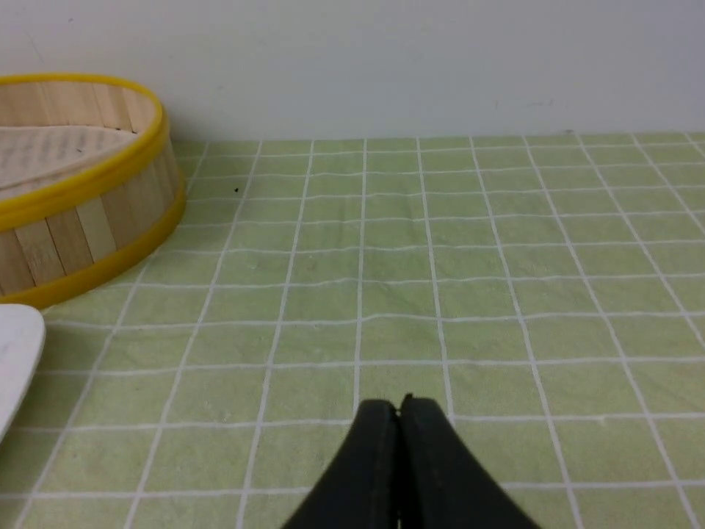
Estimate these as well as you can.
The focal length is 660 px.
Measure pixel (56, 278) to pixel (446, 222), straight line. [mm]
256 mm
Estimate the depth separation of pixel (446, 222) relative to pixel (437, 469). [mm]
384 mm
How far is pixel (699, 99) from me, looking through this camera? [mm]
569 mm
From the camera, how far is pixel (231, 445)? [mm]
316 mm
